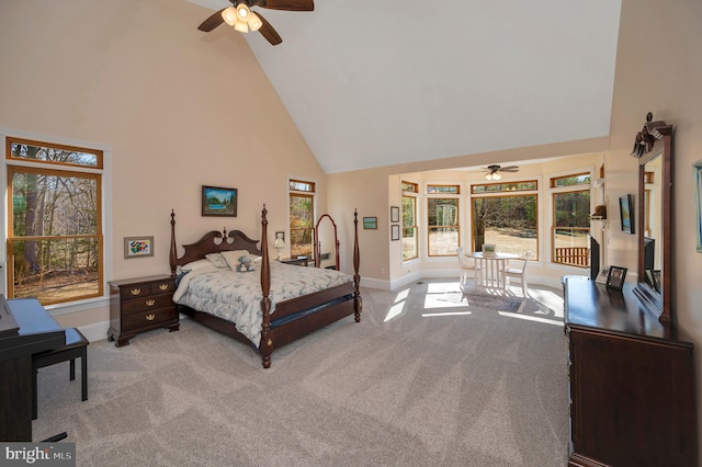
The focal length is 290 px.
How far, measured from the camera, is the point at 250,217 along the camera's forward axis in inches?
216

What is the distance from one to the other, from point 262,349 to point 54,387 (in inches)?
72.6

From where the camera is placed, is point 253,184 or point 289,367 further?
point 253,184

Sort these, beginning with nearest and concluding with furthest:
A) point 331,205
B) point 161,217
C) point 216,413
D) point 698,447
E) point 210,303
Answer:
point 698,447 < point 216,413 < point 210,303 < point 161,217 < point 331,205

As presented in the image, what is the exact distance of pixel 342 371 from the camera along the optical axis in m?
2.91

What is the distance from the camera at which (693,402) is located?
4.83 feet

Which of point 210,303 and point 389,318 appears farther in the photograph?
point 389,318

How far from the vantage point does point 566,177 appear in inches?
241

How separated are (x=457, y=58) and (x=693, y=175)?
314cm

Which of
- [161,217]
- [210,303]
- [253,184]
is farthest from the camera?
[253,184]

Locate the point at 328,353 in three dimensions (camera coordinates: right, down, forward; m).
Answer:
(-0.25, 1.36, 3.30)

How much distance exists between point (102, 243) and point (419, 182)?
252 inches

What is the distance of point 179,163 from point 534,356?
540 cm

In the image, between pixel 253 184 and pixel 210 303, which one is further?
pixel 253 184

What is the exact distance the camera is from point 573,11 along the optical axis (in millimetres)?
3004

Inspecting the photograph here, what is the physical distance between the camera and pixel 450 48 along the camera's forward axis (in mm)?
3770

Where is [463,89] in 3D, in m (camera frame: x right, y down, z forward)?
(1.63, -2.09, 4.23)

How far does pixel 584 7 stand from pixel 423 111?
221 cm

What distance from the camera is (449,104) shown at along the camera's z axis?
4543 millimetres

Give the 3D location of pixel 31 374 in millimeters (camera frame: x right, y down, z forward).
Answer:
(-1803, 795, 1646)

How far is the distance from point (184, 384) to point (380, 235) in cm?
451

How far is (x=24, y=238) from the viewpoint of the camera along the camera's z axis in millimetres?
3299

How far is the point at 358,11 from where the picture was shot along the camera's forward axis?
151 inches
